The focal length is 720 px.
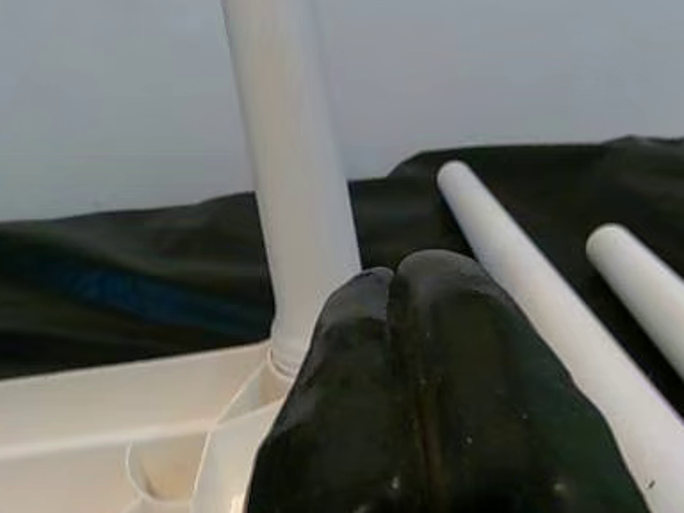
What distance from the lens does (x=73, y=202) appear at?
59.6cm

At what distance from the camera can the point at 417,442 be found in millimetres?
63

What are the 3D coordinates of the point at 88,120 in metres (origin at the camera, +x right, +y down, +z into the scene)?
(-0.203, -0.109, 0.571)

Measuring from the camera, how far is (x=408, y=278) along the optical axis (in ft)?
0.27

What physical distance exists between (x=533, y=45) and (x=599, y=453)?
0.55m

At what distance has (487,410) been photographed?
0.203ft

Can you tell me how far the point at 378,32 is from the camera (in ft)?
1.80

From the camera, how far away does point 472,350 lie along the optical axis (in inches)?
2.64

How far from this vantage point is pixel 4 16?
0.54 m

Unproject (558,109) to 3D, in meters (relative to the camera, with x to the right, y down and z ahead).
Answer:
(0.176, -0.120, 0.579)

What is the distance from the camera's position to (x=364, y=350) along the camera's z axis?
0.233 feet

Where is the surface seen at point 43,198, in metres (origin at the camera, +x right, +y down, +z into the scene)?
(-0.247, -0.048, 0.595)

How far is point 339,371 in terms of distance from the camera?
0.07 m
